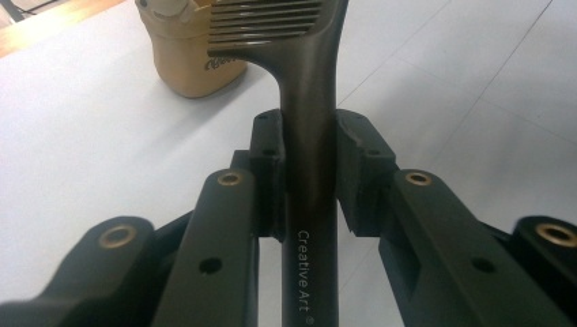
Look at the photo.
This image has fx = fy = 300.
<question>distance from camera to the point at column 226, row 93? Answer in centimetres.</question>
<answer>27.3 centimetres.</answer>
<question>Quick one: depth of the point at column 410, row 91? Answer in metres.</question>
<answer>0.274 metres.</answer>
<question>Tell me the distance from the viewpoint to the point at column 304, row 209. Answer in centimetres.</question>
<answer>9.6 centimetres.</answer>
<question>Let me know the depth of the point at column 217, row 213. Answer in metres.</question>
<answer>0.069 metres.</answer>
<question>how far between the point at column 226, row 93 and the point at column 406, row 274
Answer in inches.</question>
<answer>9.4 inches.</answer>
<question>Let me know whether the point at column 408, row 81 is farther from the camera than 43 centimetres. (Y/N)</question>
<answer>N.</answer>
